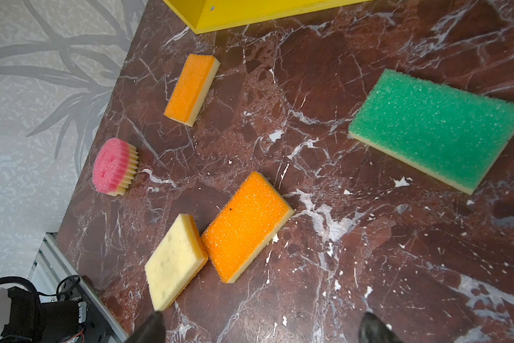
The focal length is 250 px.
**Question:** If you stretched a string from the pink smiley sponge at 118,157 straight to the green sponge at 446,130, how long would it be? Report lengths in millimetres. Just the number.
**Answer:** 502

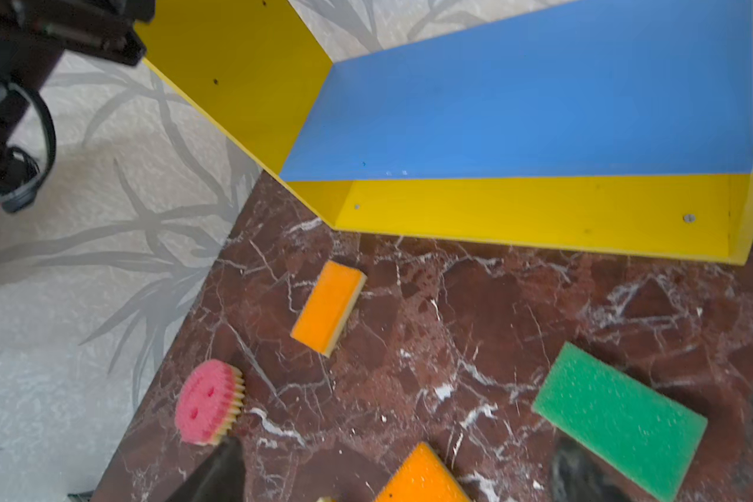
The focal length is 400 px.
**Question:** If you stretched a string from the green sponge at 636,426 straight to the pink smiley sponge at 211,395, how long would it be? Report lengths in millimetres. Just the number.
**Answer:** 517

